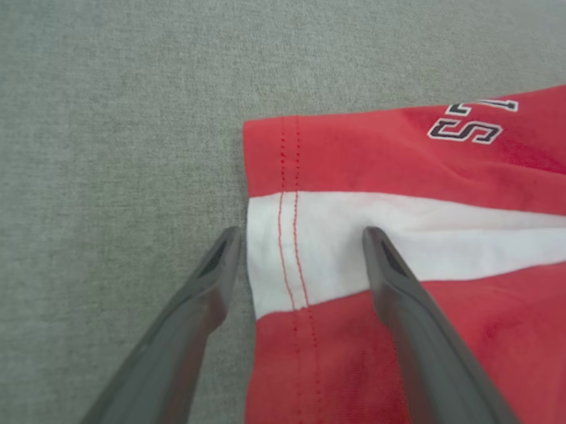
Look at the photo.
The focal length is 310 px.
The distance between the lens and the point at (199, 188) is 107 millimetres.
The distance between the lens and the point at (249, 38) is 131 millimetres.
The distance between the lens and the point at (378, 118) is 126 millimetres.
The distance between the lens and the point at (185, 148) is 110 millimetres.
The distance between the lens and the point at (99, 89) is 110 millimetres.
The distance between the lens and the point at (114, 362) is 88 millimetres.
